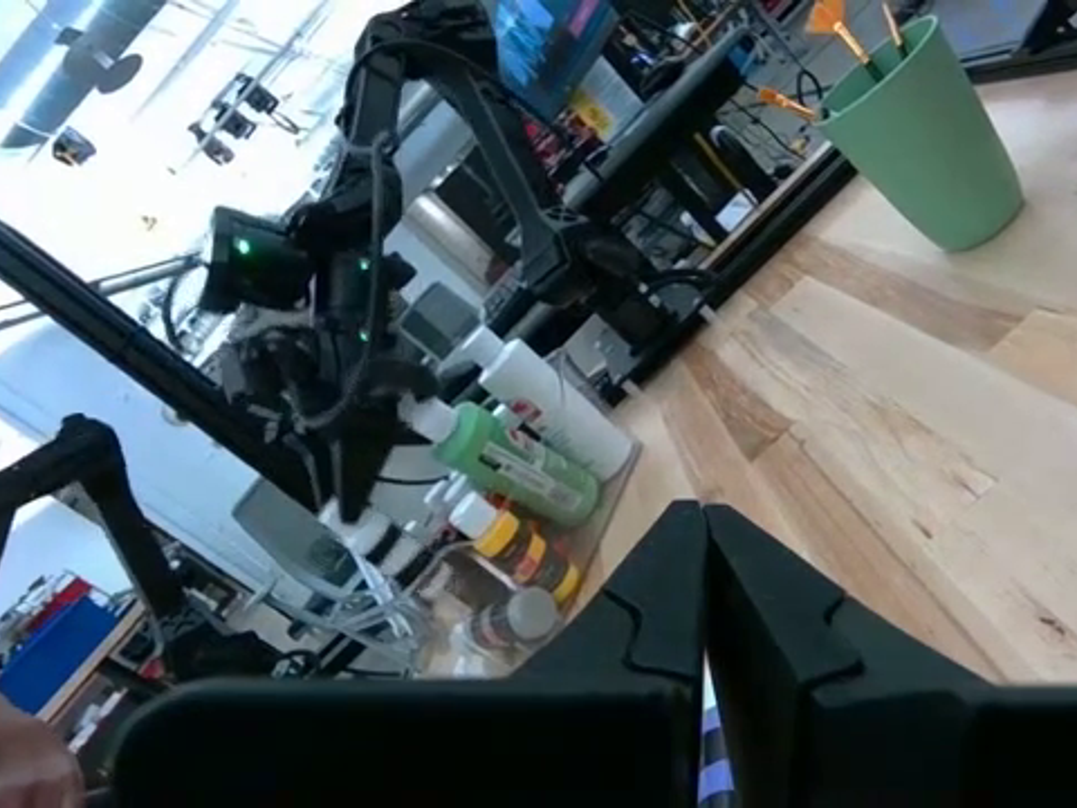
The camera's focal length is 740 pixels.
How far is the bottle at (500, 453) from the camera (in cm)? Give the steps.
Physical span ≈ 5.2 cm
Endpoints: (480, 488), (513, 432)
Span in pixels = sqrt((513 - 480)^2 + (488 - 432)^2) = 65 px
Distance = focal length * physical span / span in pixels = 740 * 5.2 / 65 = 59.2 cm
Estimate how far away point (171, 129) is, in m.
4.00
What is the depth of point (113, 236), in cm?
403.3
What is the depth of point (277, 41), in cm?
410.3
